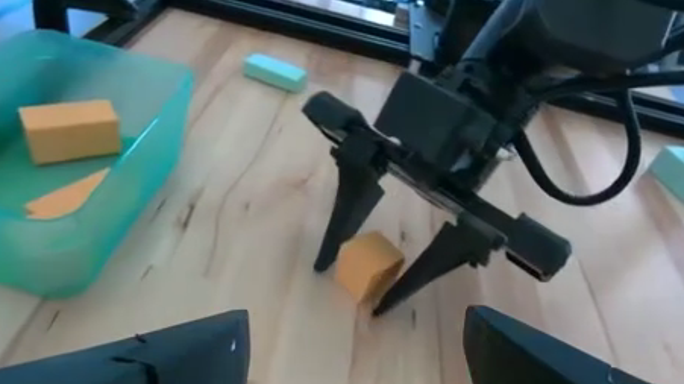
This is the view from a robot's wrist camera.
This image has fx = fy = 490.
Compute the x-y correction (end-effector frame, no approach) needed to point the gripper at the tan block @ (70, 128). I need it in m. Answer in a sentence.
Relative to where the gripper currently aims, the tan block @ (70, 128) lies 0.177 metres left and 0.016 metres up.
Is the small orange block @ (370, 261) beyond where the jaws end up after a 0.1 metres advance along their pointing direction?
yes
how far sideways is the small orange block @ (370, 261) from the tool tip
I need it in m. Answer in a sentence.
Taken left-right from the claw, the small orange block @ (370, 261) is located 0.025 metres right.
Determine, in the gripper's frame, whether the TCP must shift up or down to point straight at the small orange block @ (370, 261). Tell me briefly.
Shift down.
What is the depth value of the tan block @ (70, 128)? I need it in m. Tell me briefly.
The depth of the tan block @ (70, 128) is 0.335 metres.
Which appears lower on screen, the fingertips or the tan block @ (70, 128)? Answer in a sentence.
The fingertips are lower in the image.
